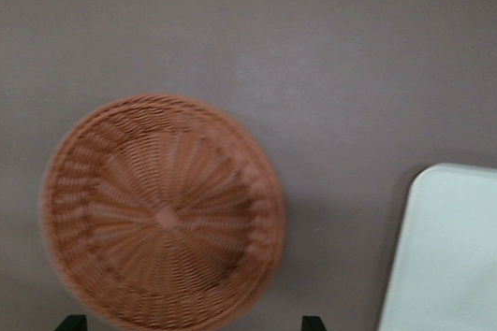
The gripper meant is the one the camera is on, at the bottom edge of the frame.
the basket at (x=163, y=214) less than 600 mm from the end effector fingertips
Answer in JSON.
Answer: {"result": true}
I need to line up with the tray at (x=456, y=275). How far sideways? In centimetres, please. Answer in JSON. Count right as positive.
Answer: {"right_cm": 30.0}
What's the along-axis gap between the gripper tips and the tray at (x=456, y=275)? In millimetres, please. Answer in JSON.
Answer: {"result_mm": 271}
